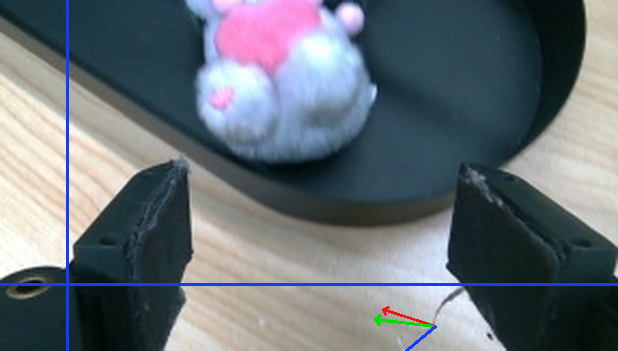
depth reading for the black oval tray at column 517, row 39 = 192 mm.
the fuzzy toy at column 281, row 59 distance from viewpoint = 132 mm.
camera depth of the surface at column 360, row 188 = 169 mm.
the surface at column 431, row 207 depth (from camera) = 153 mm.
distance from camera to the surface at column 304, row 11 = 135 mm.
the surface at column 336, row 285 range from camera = 159 mm.
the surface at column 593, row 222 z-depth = 169 mm.
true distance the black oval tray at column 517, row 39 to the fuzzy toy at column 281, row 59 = 112 mm.
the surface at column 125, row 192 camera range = 87 mm.
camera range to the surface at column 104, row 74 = 188 mm.
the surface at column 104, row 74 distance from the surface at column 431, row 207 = 139 mm.
